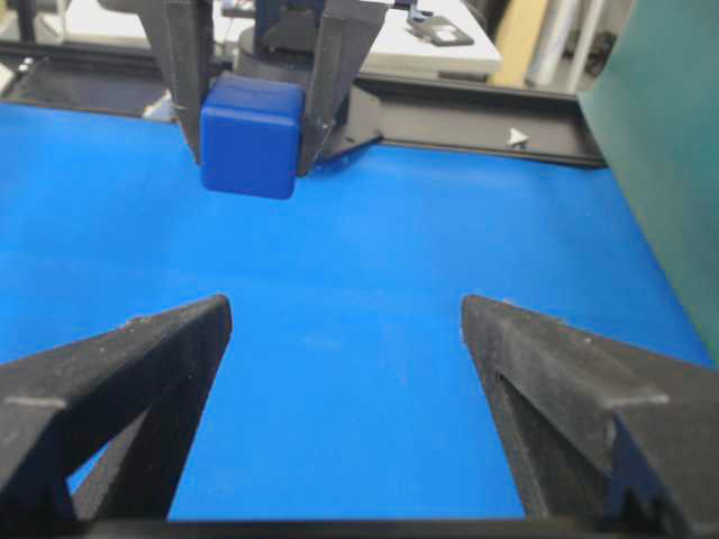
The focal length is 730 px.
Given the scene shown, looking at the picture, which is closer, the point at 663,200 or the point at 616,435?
the point at 616,435

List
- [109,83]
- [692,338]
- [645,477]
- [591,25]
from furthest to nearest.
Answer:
[591,25] > [109,83] > [692,338] > [645,477]

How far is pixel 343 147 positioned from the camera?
29.28 inches

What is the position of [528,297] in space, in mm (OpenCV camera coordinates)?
(148, 14, 623)

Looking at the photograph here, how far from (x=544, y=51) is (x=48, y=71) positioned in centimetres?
195.9

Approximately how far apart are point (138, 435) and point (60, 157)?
2.038ft

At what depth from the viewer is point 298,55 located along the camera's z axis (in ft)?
2.412

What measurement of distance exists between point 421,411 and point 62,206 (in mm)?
348

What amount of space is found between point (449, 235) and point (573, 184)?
185mm

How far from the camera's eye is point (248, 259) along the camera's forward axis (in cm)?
60.8

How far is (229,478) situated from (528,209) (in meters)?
0.422

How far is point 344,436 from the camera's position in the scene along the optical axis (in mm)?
484

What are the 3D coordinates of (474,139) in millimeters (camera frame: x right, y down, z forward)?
(134, -158, 818)

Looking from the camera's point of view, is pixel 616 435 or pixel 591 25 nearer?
pixel 616 435

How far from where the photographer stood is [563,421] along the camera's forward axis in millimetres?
97

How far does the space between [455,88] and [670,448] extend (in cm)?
86.4

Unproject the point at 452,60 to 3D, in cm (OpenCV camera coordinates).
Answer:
(14.9, -33.8, 111.9)

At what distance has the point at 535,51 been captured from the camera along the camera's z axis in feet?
7.998

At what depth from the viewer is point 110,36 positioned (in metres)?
1.043

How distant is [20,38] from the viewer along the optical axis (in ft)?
2.783

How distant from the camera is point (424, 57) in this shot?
3.627 feet

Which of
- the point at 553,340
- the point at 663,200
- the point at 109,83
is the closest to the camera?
the point at 553,340

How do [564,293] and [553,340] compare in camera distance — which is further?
[564,293]
